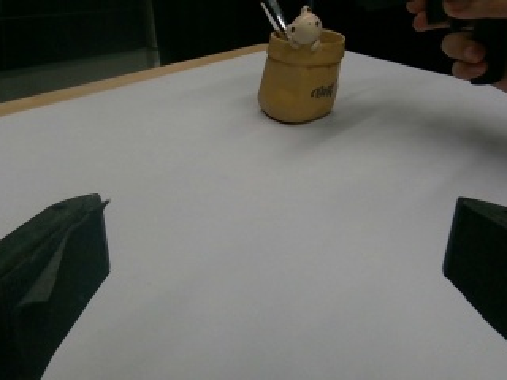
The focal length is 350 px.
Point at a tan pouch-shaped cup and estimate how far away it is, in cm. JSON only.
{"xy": [300, 76], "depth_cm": 32.5}
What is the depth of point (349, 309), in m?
0.181
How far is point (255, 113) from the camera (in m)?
0.382
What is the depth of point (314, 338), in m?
0.168
